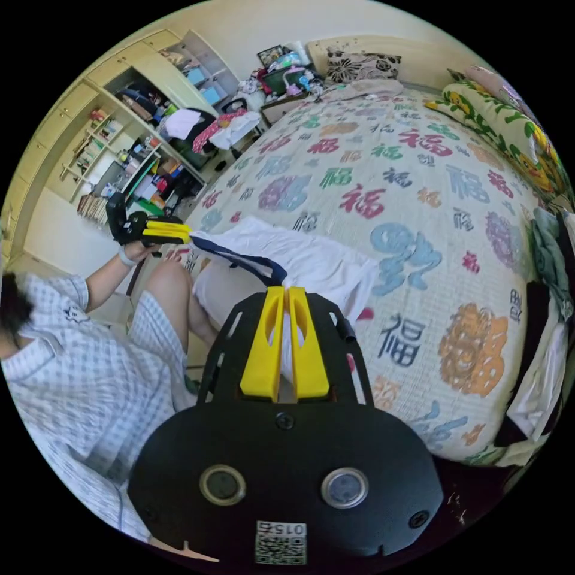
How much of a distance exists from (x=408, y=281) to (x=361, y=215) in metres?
0.159

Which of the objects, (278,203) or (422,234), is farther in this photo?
(278,203)

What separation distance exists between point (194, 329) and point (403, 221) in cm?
64.2

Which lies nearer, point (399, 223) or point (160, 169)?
point (399, 223)

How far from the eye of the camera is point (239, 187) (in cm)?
51.8

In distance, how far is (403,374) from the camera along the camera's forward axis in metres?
0.196

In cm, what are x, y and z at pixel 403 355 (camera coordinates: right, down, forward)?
(17.1, 9.5, 20.6)

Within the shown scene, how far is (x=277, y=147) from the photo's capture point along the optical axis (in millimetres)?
525

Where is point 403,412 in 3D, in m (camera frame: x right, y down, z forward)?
(0.172, 0.181, 0.177)

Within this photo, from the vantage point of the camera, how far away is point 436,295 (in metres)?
0.205

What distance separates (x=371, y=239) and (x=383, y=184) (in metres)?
0.156

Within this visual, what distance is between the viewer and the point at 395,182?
285 millimetres

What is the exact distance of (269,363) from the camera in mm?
68

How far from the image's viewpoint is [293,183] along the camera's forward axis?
409 millimetres

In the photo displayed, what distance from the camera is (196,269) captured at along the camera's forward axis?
462 millimetres

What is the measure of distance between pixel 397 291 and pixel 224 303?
1.131 ft

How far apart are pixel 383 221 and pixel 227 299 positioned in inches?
14.26

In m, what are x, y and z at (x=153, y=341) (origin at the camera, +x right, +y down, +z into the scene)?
(-0.327, 0.119, 0.320)

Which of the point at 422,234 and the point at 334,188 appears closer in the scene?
the point at 422,234

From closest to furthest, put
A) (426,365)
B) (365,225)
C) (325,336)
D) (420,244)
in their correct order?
(325,336) → (426,365) → (420,244) → (365,225)

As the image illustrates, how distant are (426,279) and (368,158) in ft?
1.164

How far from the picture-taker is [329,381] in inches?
2.38

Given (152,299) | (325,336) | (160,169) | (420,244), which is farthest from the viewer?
(160,169)
